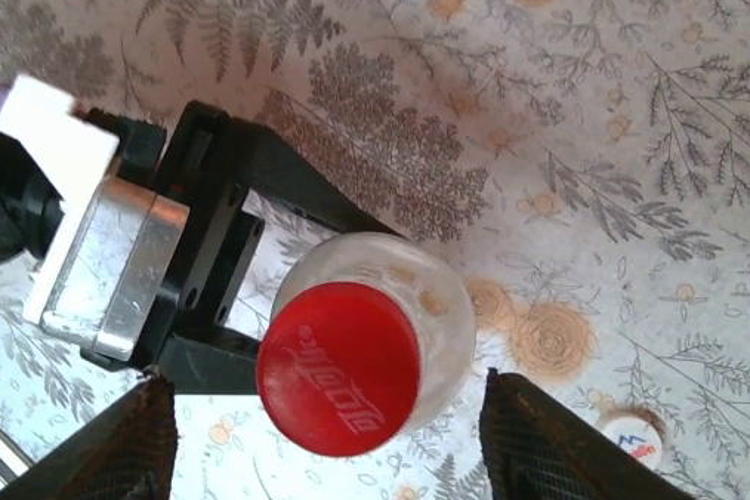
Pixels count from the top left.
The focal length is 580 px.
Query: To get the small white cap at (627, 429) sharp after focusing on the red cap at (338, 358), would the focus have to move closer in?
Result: No
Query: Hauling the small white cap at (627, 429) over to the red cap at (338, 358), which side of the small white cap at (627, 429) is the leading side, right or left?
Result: Left
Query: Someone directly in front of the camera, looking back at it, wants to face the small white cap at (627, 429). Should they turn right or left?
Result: Left
